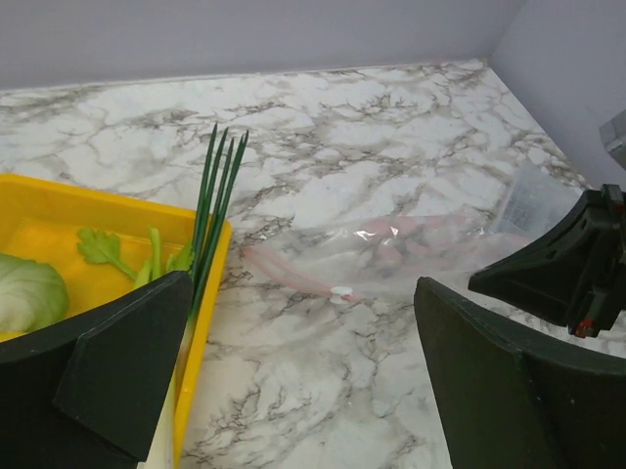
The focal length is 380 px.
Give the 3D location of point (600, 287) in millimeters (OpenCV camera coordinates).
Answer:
(203, 35, 271)

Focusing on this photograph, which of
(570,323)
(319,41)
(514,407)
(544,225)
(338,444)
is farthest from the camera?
(319,41)

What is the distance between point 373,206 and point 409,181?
0.090 metres

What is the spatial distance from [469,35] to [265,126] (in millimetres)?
518

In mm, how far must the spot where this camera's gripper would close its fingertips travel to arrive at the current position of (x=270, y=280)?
325

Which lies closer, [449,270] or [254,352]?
[254,352]

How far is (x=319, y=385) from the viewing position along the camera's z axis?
421 mm

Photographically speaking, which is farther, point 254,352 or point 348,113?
point 348,113

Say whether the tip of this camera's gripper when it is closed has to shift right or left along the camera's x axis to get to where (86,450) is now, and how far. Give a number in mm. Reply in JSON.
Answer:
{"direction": "left", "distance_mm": 45}

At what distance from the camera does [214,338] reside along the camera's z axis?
0.419 m

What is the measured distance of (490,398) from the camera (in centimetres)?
8.3

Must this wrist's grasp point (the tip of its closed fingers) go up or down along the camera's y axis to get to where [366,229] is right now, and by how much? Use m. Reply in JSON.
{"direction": "up", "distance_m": 0.033}

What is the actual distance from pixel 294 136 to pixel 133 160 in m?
0.237

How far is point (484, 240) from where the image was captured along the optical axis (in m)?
0.585

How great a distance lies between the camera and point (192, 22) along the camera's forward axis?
1.797ft

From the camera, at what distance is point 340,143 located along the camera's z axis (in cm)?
61.9

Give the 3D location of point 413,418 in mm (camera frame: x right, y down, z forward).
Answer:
(110, 202, 427)

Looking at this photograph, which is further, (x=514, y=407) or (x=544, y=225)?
(x=544, y=225)

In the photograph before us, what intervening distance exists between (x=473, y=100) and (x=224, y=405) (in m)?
0.730

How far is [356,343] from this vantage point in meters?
0.455

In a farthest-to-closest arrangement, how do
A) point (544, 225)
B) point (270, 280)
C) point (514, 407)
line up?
1. point (544, 225)
2. point (270, 280)
3. point (514, 407)

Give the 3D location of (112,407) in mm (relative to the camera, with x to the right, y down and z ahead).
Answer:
(-50, 42, 94)

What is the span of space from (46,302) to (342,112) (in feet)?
1.677

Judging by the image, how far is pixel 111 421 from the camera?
0.093 m

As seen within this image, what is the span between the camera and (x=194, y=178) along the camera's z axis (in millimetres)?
517

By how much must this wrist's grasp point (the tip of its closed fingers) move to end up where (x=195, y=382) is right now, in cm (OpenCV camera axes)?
(-10.1, 10.9, 18.9)
